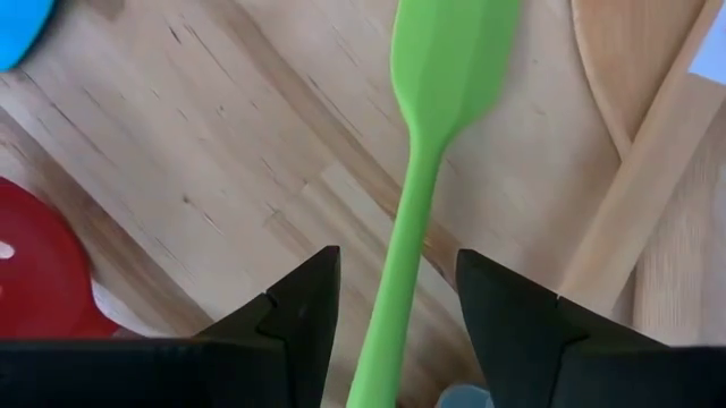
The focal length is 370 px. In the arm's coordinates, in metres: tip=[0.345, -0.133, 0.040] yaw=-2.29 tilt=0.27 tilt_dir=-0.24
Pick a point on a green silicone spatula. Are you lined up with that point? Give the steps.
Green silicone spatula: at (438, 135)
Spot straight below the gripper: (400, 267)
Gap right in the picture ~ 0.012 m
Gap up in the picture ~ 0.041 m
Picture right, in the arm's axes = (cos(yaw), sin(yaw)) = (cos(-2.29), sin(-2.29)) = (-0.659, -0.752)
Picture up, in the arm's axes = (-sin(yaw), cos(yaw)) = (0.752, -0.659)
Move = gap right * picture right + gap up * picture up = 0.012 * (-0.659, -0.752) + 0.041 * (0.752, -0.659) = (0.023, -0.036) m
Goal = tip + move = (0.345, -0.133) + (0.023, -0.036) = (0.368, -0.169) m
Length of the move = sqrt(0.023**2 + (-0.036)**2) = 0.043 m
Lined up (within 0.02 m)? 0.043 >= 0.02, so no
